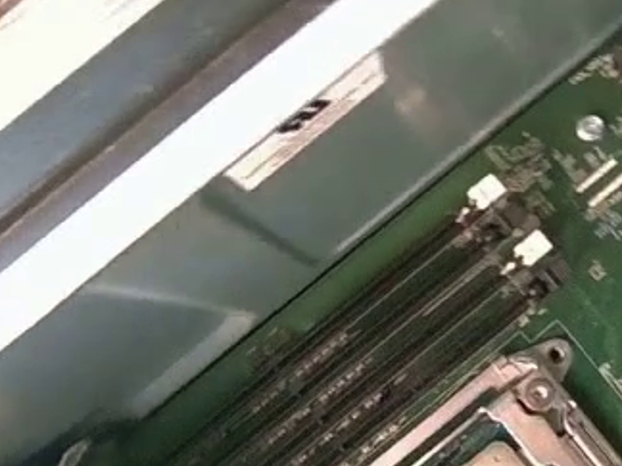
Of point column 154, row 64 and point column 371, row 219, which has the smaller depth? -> point column 154, row 64
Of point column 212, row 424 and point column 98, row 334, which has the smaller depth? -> point column 98, row 334
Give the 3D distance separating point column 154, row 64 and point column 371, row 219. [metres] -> 0.141 m
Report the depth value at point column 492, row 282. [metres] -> 0.219 m
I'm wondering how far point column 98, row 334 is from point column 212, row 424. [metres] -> 0.078 m
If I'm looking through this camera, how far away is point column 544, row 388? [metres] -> 0.211 m
